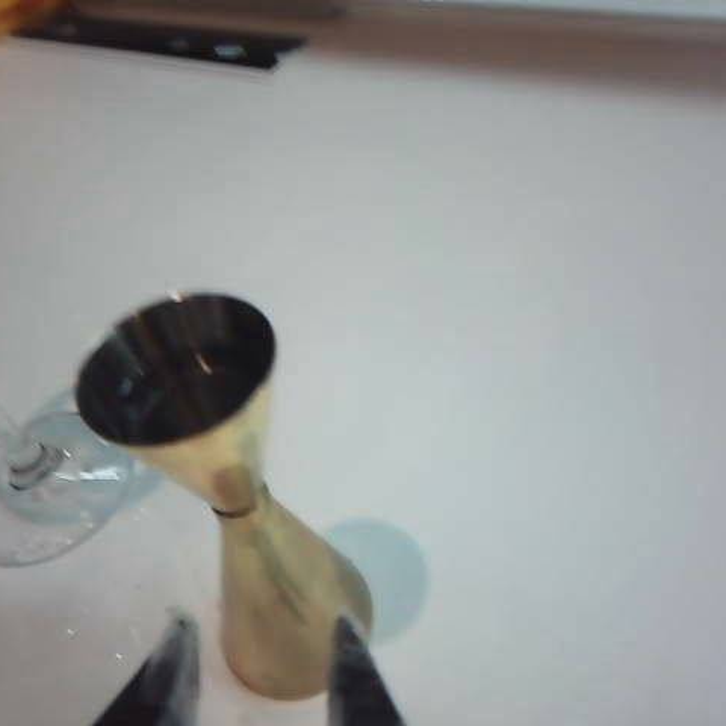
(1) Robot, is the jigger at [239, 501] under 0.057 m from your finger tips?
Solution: nope
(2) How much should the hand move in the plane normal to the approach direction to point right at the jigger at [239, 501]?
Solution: 0.014 m to the left; 0.034 m down
